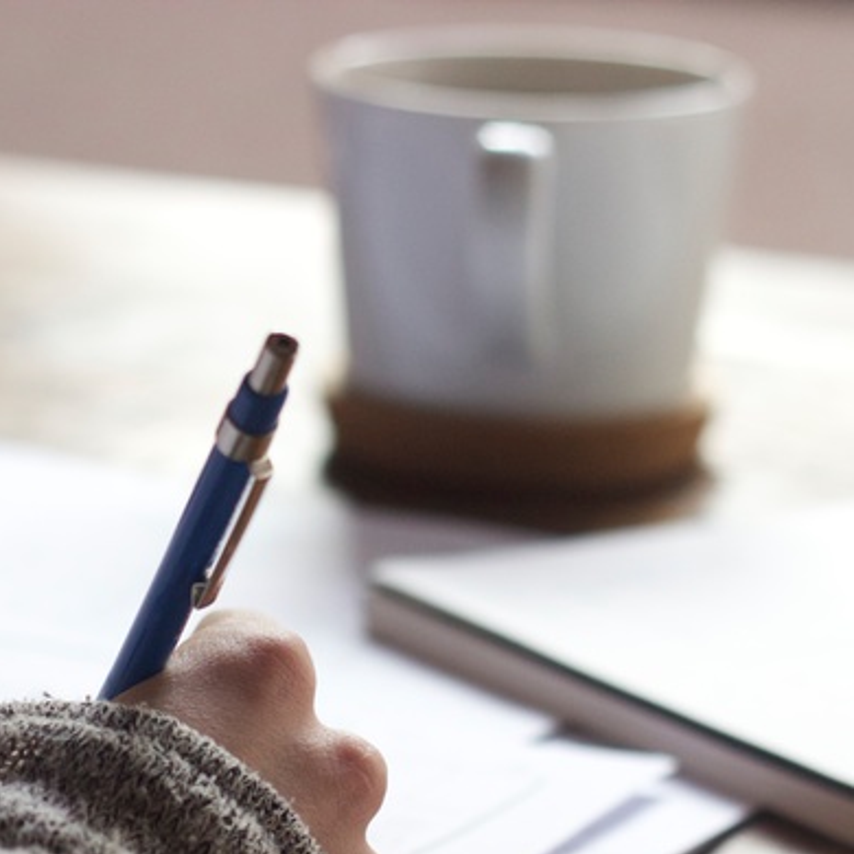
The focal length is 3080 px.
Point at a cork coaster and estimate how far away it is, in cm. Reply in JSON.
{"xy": [511, 458], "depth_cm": 74.2}
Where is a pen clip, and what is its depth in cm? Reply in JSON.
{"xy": [233, 537], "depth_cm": 49.9}
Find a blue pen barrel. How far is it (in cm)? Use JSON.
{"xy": [180, 572], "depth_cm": 49.7}
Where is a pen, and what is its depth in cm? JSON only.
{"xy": [211, 517], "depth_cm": 49.6}
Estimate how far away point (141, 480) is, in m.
0.754
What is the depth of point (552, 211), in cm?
71.5
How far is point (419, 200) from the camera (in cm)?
72.2
